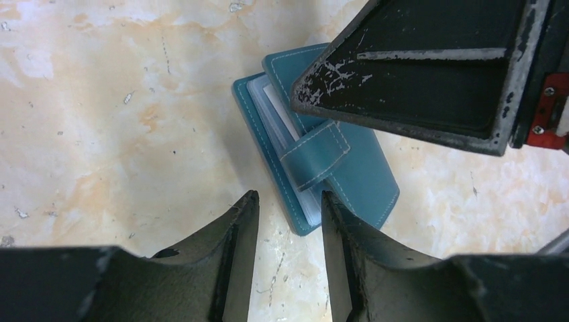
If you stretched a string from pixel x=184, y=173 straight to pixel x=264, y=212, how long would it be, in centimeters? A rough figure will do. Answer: 5
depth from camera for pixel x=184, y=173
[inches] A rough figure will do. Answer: 6
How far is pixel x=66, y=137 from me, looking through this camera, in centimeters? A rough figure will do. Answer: 14
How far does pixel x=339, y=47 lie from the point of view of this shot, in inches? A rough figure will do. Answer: 4
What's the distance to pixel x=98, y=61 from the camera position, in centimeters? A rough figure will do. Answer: 15
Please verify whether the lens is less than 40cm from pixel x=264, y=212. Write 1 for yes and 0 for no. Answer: 1
